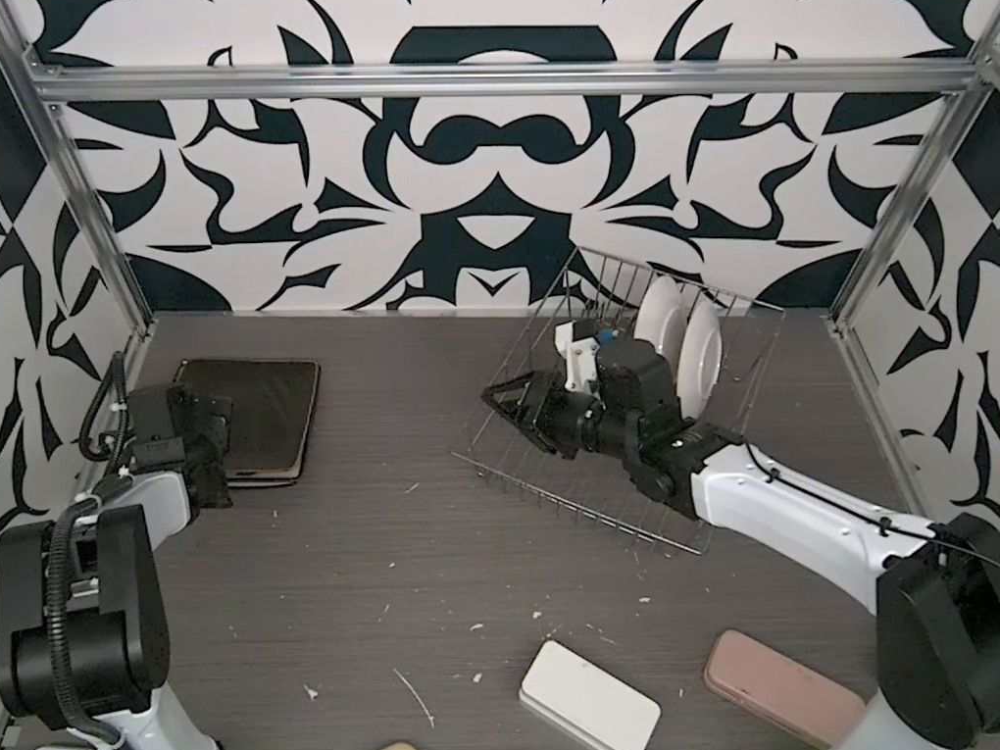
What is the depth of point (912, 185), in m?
1.075
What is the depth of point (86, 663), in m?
0.478
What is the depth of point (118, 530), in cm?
50.9
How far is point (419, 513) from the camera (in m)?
1.012
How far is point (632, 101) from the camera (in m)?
1.014
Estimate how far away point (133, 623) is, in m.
0.490
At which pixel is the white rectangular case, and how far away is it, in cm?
(602, 714), 79.2 cm
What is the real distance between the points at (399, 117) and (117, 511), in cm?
70.2
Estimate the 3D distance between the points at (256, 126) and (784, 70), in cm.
71.5
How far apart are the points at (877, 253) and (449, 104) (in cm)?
71.6
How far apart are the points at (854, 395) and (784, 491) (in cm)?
69.1
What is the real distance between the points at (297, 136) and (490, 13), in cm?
31.5
